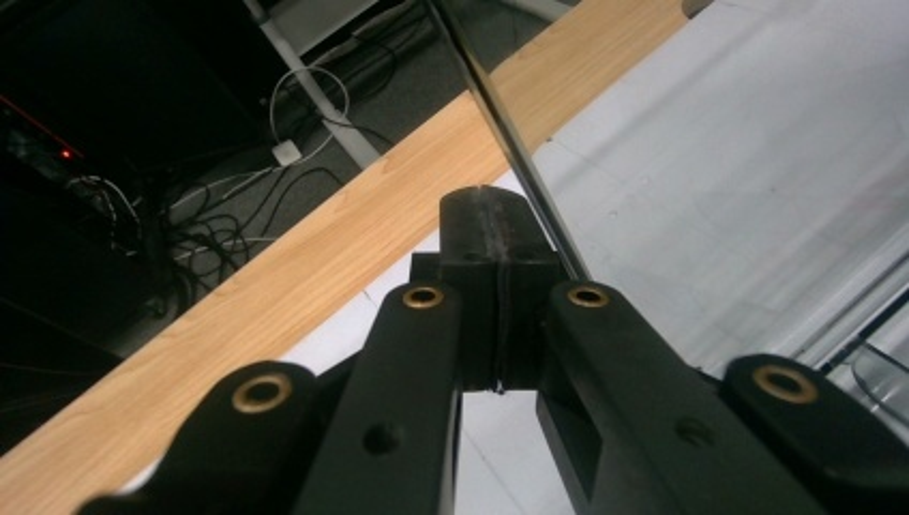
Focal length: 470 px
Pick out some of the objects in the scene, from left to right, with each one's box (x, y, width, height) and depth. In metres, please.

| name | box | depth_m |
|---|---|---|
| black cable | [0, 382, 90, 36] | 0.986 |
| black cable | [159, 182, 81, 131] | 1.504 |
| black cable | [178, 215, 66, 66] | 1.444 |
| metal rod | [244, 0, 135, 170] | 1.472 |
| white plastic adapter | [272, 139, 30, 26] | 1.491 |
| black cable | [285, 4, 142, 133] | 1.588 |

